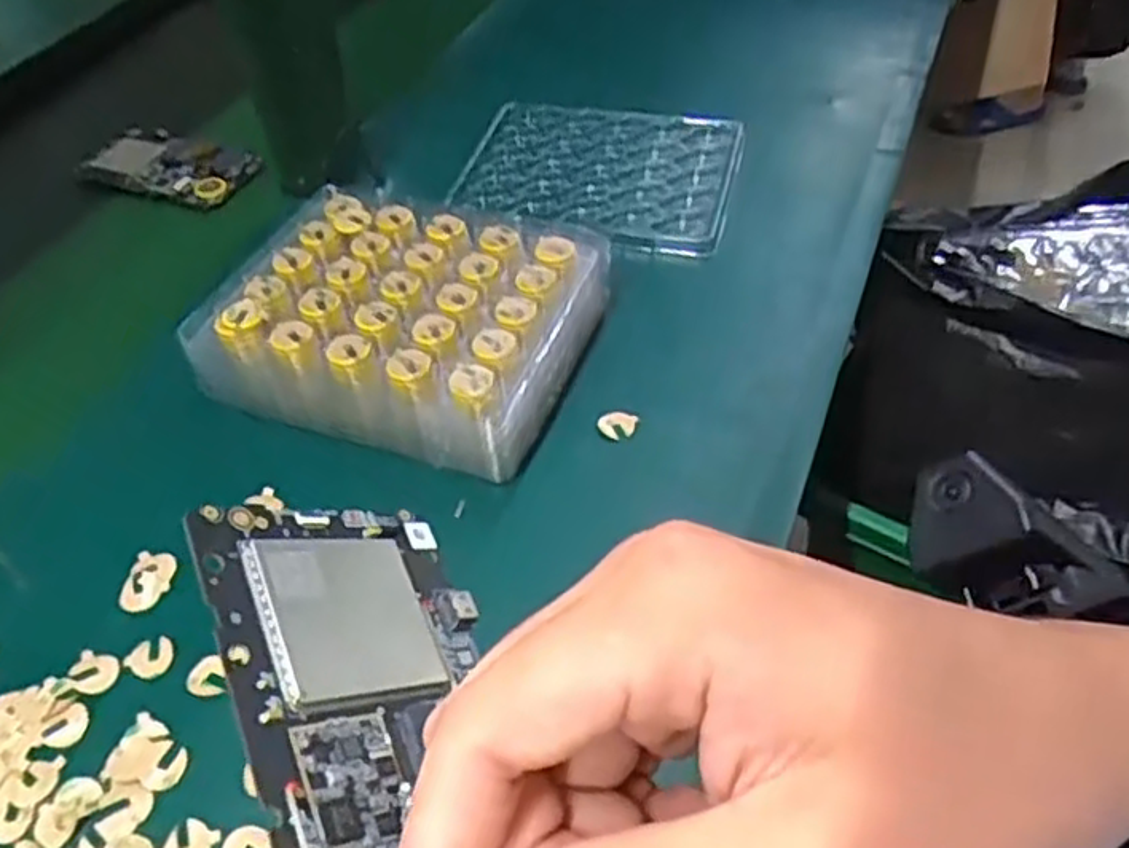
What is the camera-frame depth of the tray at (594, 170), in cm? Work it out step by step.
Edges: (469, 157), (729, 192)
Physical span across the line of sight ≈ 16.7 cm
Apparent span = √((729 - 469)² + (192 - 157)²) = 262 px
Focal length ≈ 940 px
Depth = focal length × physical span / apparent span = 940 × 16.7 / 262 = 59.9 cm
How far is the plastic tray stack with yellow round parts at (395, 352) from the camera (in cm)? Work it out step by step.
Edges: (231, 273), (576, 369)
Physical span across the line of sight ≈ 18.1 cm
Apparent span = √((576 - 231)² + (369 - 273)²) = 358 px
Depth = focal length × physical span / apparent span = 940 × 18.1 / 358 = 47.5 cm
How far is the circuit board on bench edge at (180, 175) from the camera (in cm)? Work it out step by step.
Edges: (78, 173), (261, 159)
Physical span across the line of sight ≈ 12.1 cm
Apparent span = √((261 - 78)² + (173 - 159)²) = 184 px
Depth = focal length × physical span / apparent span = 940 × 12.1 / 184 = 61.8 cm
